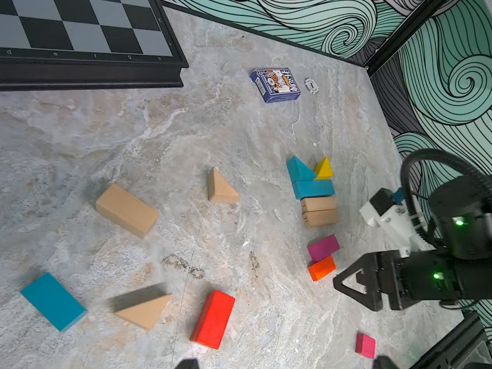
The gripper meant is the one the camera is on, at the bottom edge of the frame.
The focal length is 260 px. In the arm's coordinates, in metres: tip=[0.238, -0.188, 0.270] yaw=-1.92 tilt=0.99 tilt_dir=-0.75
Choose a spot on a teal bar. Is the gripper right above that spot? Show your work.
Teal bar: pixel (53, 302)
Spot straight below the gripper: (169, 351)
Offset right in the picture ≈ -0.113 m
Offset up in the picture ≈ 0.042 m
Picture right, in the arm's axes = (cos(yaw), sin(yaw)) = (cos(-1.92), sin(-1.92)) = (-0.342, -0.940)
Picture up, in the arm's axes = (-sin(yaw), cos(yaw)) = (0.940, -0.342)
Move = offset right × picture right + offset up × picture up = -0.113 × (-0.342, -0.940) + 0.042 × (0.940, -0.342) = (0.078, 0.092) m
Target = tip + move = (0.238, -0.188) + (0.078, 0.092) = (0.316, -0.096) m
Distance to move = √(0.078² + 0.092²) = 0.121 m
Lined up (within 0.02 m)? 0.121 ≥ 0.02, so no
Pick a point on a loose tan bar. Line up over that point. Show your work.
Loose tan bar: pixel (127, 210)
Spot straight below the gripper: (169, 351)
Offset right in the picture ≈ -0.071 m
Offset up in the picture ≈ 0.138 m
Picture right, in the arm's axes = (cos(yaw), sin(yaw)) = (cos(-1.92), sin(-1.92)) = (-0.342, -0.940)
Picture up, in the arm's axes = (-sin(yaw), cos(yaw)) = (0.940, -0.342)
Move = offset right × picture right + offset up × picture up = -0.071 × (-0.342, -0.940) + 0.138 × (0.940, -0.342) = (0.154, 0.020) m
Target = tip + move = (0.238, -0.188) + (0.154, 0.020) = (0.392, -0.168) m
Distance to move = √(0.154² + 0.020²) = 0.155 m
Lined up before the move (within 0.02 m)? 0.155 ≥ 0.02, so no
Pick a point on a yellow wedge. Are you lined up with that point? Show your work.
Yellow wedge: pixel (323, 169)
Spot straight below the gripper: (169, 351)
Offset right in the picture ≈ 0.223 m
Offset up in the picture ≈ 0.287 m
Picture right, in the arm's axes = (cos(yaw), sin(yaw)) = (cos(-1.92), sin(-1.92)) = (-0.342, -0.940)
Picture up, in the arm's axes = (-sin(yaw), cos(yaw)) = (0.940, -0.342)
Move = offset right × picture right + offset up × picture up = 0.223 × (-0.342, -0.940) + 0.287 × (0.940, -0.342) = (0.194, -0.308) m
Target = tip + move = (0.238, -0.188) + (0.194, -0.308) = (0.432, -0.496) m
Distance to move = √(0.194² + (-0.308)²) = 0.364 m
Lined up (within 0.02 m)? 0.364 ≥ 0.02, so no
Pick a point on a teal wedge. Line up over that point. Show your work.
Teal wedge: pixel (299, 169)
Spot straight below the gripper: (169, 351)
Offset right in the picture ≈ 0.170 m
Offset up in the picture ≈ 0.272 m
Picture right, in the arm's axes = (cos(yaw), sin(yaw)) = (cos(-1.92), sin(-1.92)) = (-0.342, -0.940)
Picture up, in the arm's axes = (-sin(yaw), cos(yaw)) = (0.940, -0.342)
Move = offset right × picture right + offset up × picture up = 0.170 × (-0.342, -0.940) + 0.272 × (0.940, -0.342) = (0.198, -0.253) m
Target = tip + move = (0.238, -0.188) + (0.198, -0.253) = (0.436, -0.441) m
Distance to move = √(0.198² + (-0.253)²) = 0.321 m
Lined up before the move (within 0.02 m)? 0.321 ≥ 0.02, so no
